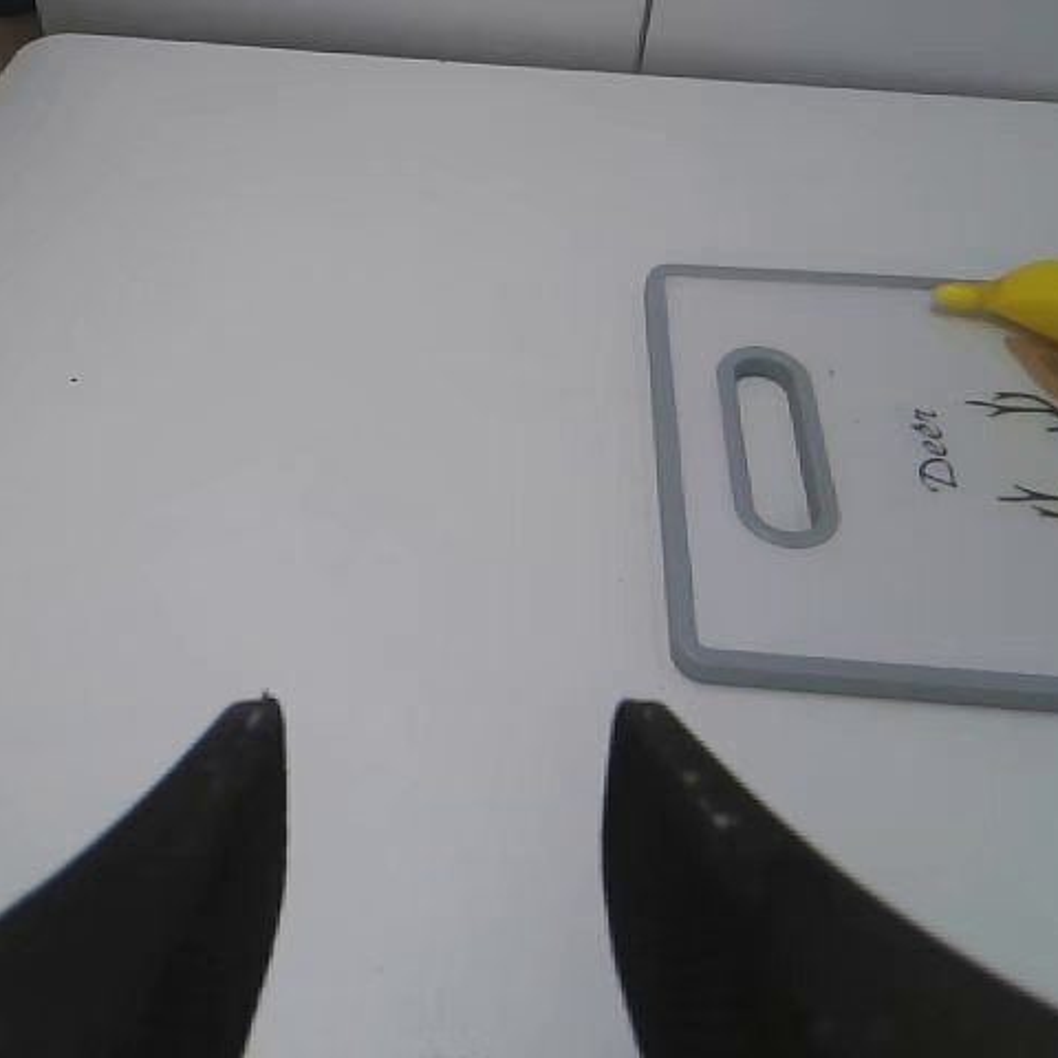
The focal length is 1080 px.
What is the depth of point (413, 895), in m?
0.338
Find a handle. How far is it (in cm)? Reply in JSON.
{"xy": [754, 362], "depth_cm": 48.6}
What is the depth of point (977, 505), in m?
0.433
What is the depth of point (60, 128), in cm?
61.6
